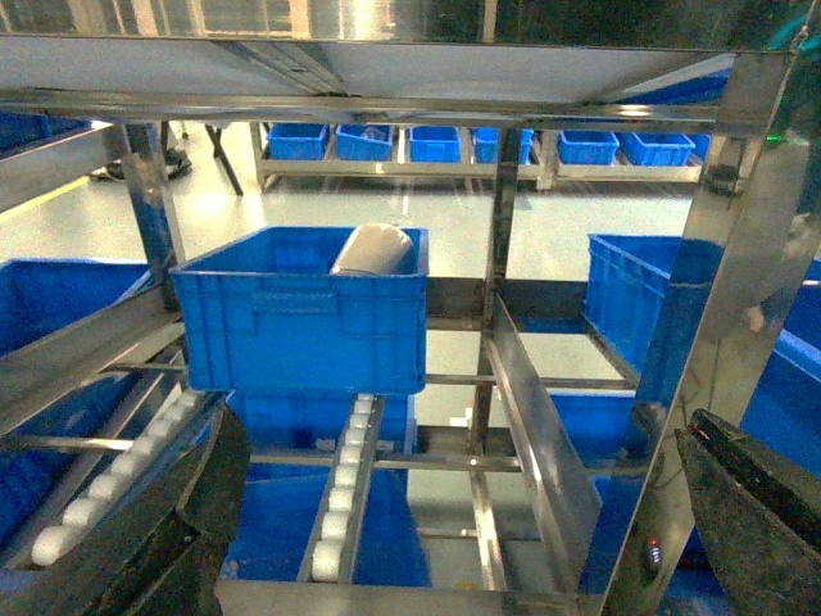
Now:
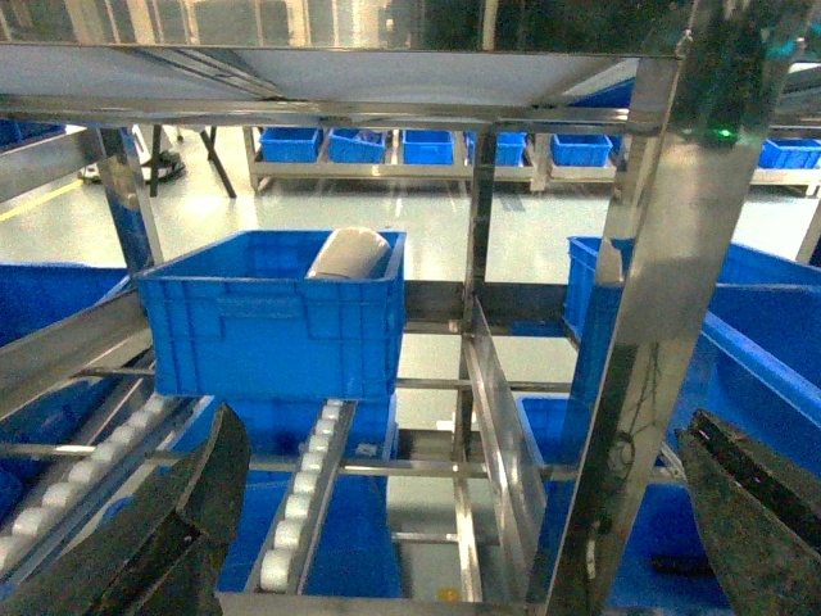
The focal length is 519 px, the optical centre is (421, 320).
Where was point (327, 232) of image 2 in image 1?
[348, 229]
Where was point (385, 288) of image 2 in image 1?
[419, 283]
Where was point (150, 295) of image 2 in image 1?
[185, 290]
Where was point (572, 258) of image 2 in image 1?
[593, 255]
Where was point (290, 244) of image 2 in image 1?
[311, 240]
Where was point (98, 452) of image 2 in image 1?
[137, 445]
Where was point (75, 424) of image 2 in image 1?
[98, 419]
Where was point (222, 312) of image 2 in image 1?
[256, 307]
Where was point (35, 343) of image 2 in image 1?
[65, 338]
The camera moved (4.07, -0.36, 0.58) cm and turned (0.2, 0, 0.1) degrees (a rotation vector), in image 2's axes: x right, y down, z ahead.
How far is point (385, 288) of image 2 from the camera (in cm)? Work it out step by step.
Same point in image 1: (419, 283)
Lens distortion: small
With the camera's turn undone = (419, 283) rotated by (-0.2, 0, -0.1) degrees = (419, 285)
Shift in x = 419 - 385 = 34 px
Pixels from centre = 419 - 421 = -2 px
Depth = (focal length * move right - pixels from centre * move ahead) / shift = (519 * 4.07 - (-2) * 0.58) / 34 = (2112.33 - (-1.16)) / 34 = 2113.49 / 34 = 62.2 cm
